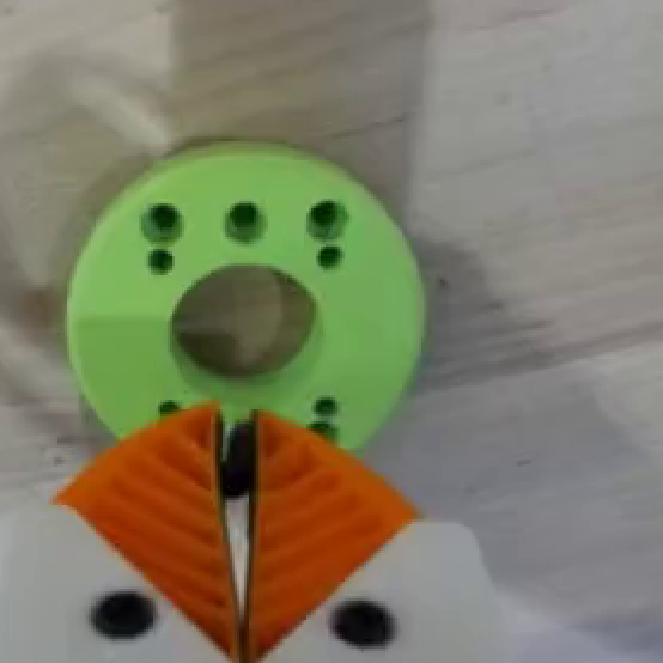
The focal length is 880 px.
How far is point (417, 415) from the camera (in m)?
0.25
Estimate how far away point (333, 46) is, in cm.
20.6
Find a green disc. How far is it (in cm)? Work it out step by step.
Pixel: (240, 204)
Edge pixels: (73, 282), (422, 304)
Apparent size = sqrt((422 - 73)^2 + (304 - 282)^2) = 350 px
Physical size ≈ 8.5 cm
Distance = focal length * physical size / apparent size = 880 * 8.5 / 350 = 21.4 cm
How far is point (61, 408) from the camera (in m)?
0.25
